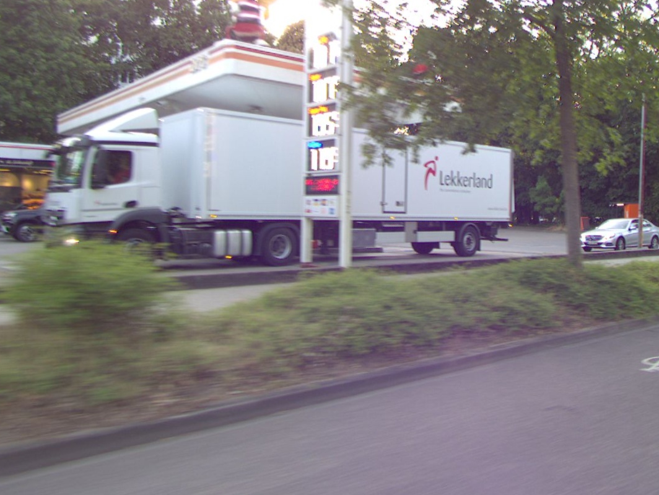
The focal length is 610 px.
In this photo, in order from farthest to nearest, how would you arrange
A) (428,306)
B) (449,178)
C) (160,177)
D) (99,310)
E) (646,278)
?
(449,178) > (160,177) > (646,278) > (428,306) > (99,310)

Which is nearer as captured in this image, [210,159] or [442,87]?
[442,87]

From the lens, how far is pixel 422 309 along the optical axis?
6992mm

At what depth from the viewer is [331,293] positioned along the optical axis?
7.17 meters

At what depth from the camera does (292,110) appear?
18.1 m

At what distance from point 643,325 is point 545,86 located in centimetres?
477

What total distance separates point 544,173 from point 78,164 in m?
44.5

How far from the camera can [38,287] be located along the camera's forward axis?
5595 millimetres

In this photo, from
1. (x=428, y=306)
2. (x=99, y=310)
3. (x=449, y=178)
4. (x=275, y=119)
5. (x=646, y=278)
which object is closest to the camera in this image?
(x=99, y=310)

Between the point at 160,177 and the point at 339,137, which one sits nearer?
the point at 339,137

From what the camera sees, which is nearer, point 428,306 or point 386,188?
point 428,306

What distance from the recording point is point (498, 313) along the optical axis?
745 cm

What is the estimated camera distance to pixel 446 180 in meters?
19.6

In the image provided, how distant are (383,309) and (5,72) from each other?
4155 centimetres

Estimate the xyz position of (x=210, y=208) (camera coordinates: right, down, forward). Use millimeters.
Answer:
(-2776, -890, 14827)

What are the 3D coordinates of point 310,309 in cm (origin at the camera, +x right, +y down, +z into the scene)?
(-19, 64, 669)

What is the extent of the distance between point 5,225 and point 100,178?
15310 mm

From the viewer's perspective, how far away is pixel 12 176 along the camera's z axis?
4414 centimetres

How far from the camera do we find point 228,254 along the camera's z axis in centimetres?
1528

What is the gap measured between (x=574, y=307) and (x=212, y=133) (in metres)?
9.57

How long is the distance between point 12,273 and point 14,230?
79.5ft

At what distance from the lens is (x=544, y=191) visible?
50.7 meters

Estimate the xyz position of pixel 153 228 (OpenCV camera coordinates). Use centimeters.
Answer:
(-410, -44, 1482)
